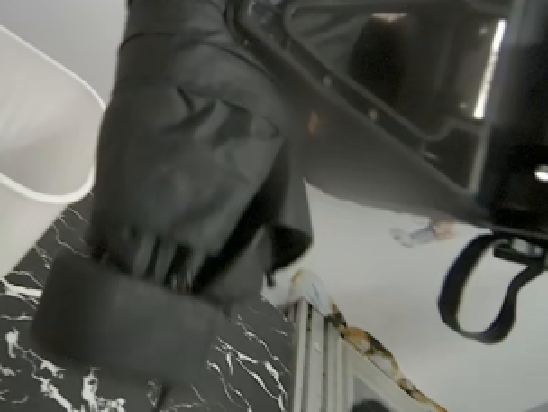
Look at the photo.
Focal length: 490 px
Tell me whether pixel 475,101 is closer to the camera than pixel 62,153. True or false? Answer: True.
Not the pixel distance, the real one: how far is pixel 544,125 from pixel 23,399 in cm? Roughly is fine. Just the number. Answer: 38
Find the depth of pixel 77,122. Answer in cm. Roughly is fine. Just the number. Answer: 42
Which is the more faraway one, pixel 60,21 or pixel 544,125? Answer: pixel 60,21
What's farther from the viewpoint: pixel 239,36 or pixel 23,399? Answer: pixel 23,399
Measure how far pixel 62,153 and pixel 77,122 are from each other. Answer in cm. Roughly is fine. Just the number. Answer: 3
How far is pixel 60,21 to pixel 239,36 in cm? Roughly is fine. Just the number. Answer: 55
